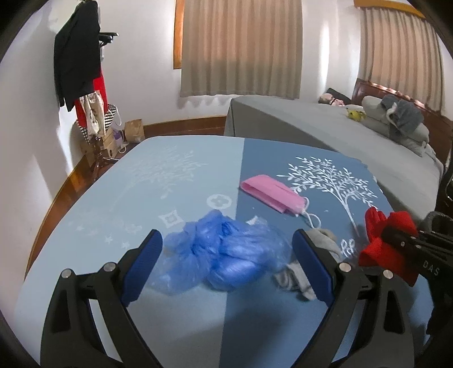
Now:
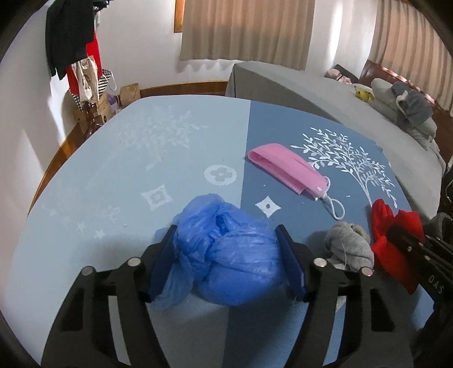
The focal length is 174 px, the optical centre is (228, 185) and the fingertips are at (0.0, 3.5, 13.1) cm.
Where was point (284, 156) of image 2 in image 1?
[270, 185]
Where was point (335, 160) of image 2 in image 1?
[316, 183]
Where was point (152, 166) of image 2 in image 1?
[165, 196]
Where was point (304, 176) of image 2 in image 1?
[286, 199]
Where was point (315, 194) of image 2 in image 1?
[295, 211]
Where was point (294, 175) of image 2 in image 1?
[278, 199]
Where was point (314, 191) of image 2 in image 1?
[294, 209]
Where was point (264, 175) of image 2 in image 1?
[254, 200]
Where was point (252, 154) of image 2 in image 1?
[244, 185]
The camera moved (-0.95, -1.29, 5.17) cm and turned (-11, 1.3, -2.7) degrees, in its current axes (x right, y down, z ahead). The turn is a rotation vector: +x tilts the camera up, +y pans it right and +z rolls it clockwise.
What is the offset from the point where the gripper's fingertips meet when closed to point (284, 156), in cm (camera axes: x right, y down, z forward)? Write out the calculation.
Same point in image 1: (270, 185)
Lens distortion: too large to triangulate
Estimated depth ≈ 18.2 cm
Right of the camera ≈ 6.2 cm
Down from the camera ≈ -3.2 cm
From the fingertips = (right, down, depth) - fingertips = (6.2, -3.2, 18.2) - (0.0, 3.5, 13.1) = (6.2, -6.7, 5.1) cm
Between the fingers? no
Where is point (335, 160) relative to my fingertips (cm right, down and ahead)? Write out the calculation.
Same point in image 1: (316, 183)
Lens distortion: too large to triangulate
Estimated depth ≈ 22.3 cm
Right of the camera ≈ 15.9 cm
Down from the camera ≈ -3.8 cm
From the fingertips = (right, down, depth) - fingertips = (15.9, -3.8, 22.3) - (0.0, 3.5, 13.1) = (15.9, -7.3, 9.2) cm
Between the fingers? no
